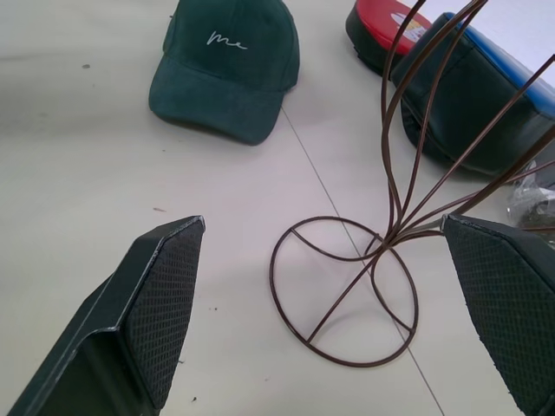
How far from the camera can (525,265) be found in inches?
2.68

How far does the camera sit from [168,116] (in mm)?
380

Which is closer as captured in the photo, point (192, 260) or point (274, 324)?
point (192, 260)

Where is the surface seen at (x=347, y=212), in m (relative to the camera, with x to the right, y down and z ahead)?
(0.087, 0.006, 0.405)

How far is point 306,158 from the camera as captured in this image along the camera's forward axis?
43.7 cm

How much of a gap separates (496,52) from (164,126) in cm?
40.4

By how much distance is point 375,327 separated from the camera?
12.73 inches

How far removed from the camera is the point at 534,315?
0.066m

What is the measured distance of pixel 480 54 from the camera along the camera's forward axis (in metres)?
0.407

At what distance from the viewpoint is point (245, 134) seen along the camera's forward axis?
1.329 ft

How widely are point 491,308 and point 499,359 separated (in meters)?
0.011

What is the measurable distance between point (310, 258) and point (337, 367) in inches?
4.12

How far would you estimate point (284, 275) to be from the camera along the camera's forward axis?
1.078 ft

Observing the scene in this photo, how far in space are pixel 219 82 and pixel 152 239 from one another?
1.207 feet

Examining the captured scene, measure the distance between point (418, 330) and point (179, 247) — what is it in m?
0.321

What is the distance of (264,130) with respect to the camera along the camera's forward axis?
1.393 feet

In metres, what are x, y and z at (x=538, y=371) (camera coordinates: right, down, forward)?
(0.051, 0.032, 0.065)

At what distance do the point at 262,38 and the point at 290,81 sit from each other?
0.084 m

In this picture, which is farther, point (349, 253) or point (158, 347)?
point (349, 253)

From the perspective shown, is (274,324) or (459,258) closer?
(459,258)

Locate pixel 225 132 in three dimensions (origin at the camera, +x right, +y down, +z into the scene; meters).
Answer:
(-0.055, -0.087, 0.396)

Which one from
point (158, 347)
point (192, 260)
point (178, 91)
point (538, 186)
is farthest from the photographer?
point (538, 186)

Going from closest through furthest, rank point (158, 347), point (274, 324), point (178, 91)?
1. point (158, 347)
2. point (274, 324)
3. point (178, 91)
